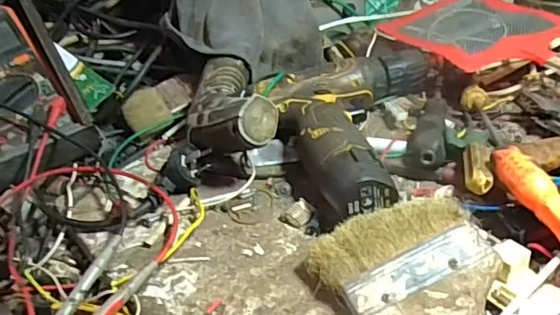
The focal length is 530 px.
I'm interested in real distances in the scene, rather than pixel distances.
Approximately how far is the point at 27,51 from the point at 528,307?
1.584 feet

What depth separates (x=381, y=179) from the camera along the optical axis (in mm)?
364

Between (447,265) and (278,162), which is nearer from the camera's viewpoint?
(447,265)

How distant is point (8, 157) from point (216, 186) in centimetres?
17.9

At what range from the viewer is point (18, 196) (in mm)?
446

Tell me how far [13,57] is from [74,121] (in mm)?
97

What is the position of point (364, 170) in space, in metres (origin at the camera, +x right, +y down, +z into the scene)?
(0.058, 0.009, 0.363)

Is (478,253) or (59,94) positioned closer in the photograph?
(478,253)

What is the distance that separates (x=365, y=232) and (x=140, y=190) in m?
0.209

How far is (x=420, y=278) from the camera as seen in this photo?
12.27 inches

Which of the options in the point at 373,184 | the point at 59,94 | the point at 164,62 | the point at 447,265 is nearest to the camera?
the point at 447,265

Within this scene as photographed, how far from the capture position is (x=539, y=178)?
339 mm

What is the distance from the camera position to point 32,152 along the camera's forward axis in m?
0.458

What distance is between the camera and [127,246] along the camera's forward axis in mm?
397

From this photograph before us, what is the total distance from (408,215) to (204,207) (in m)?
0.161

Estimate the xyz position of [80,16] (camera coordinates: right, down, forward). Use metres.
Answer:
(-0.237, -0.167, 0.631)

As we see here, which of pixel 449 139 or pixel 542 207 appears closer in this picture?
pixel 542 207

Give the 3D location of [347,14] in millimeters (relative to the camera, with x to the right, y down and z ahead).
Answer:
(78, -165, 614)

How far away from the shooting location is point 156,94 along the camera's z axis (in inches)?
21.95

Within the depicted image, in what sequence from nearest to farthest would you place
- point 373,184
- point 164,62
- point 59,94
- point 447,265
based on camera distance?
point 447,265, point 373,184, point 59,94, point 164,62

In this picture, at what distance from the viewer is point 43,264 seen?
0.414 meters

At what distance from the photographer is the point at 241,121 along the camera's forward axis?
0.396 meters

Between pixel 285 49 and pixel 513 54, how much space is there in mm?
216
